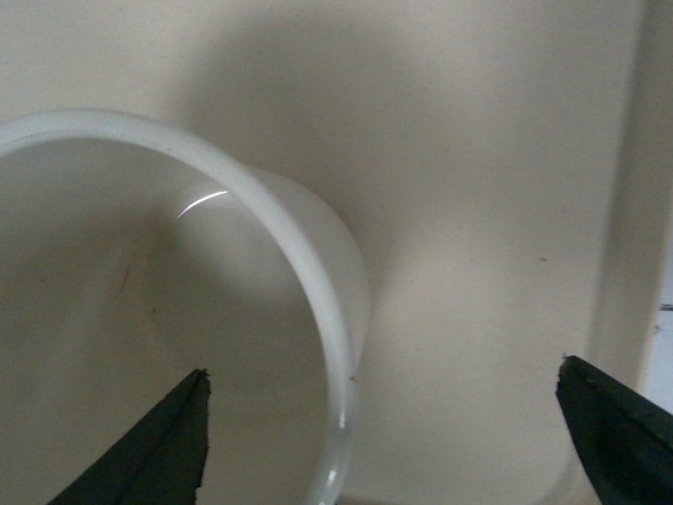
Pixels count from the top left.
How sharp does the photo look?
The photo looks soft and slightly blurry.
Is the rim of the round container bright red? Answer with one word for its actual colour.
White
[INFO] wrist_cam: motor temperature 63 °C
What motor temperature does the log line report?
63 °C
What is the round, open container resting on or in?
A cream tray-like surface
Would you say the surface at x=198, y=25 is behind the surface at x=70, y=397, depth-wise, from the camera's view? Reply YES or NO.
YES
